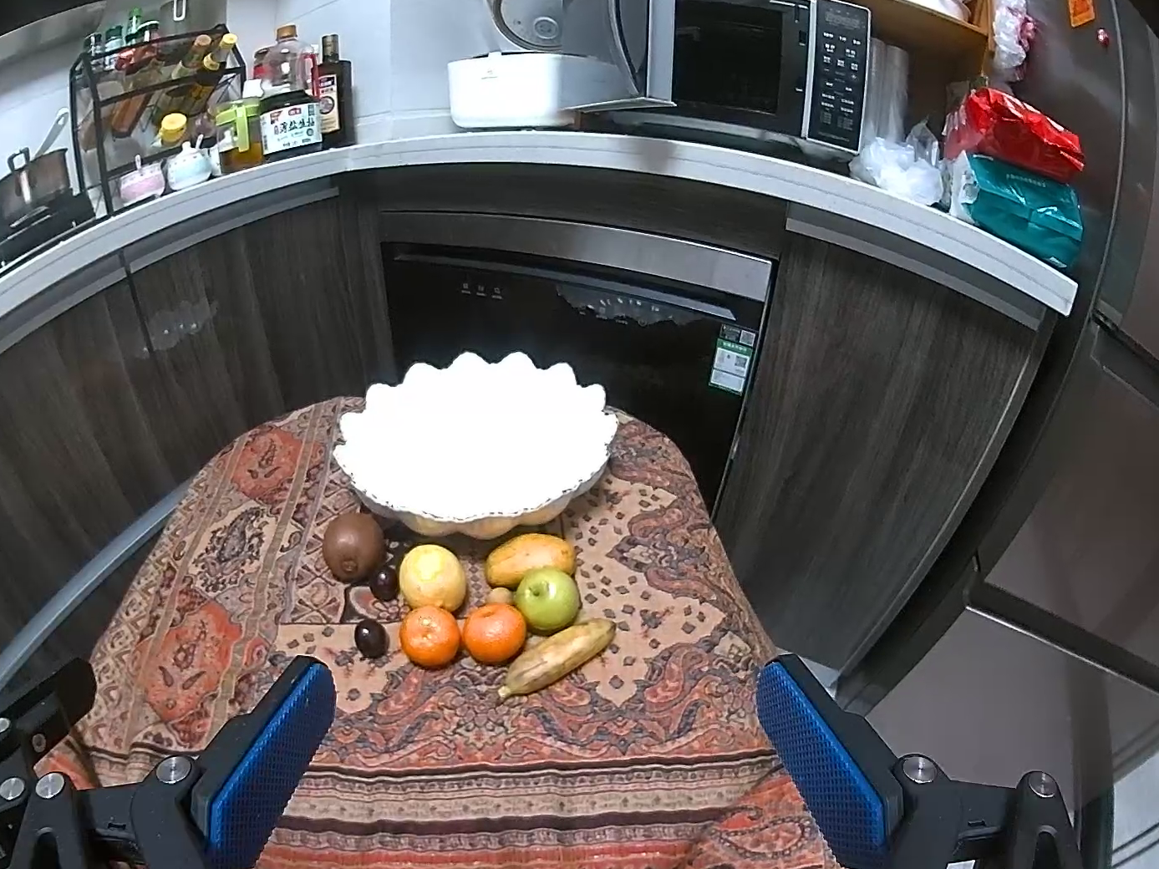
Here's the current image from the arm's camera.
1. Tell me how wide the yellow round fruit seen at (433, 576) is. Report lengths in cm.
5
2. What distance separates the yellow round fruit seen at (433, 576) from the white scalloped bowl seen at (548, 425)? Report lengths in cm.
26
3. What distance separates the banana seen at (558, 655) from the camera? Report lengths in cm.
36
4. Between the white scalloped bowl and the yellow round fruit seen at (433, 576), which is at greater depth?
white scalloped bowl
